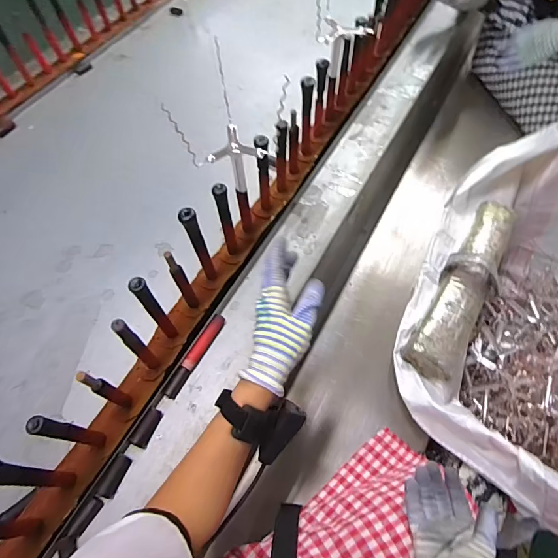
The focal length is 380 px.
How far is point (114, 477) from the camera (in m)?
0.463
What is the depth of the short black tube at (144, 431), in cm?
49.4
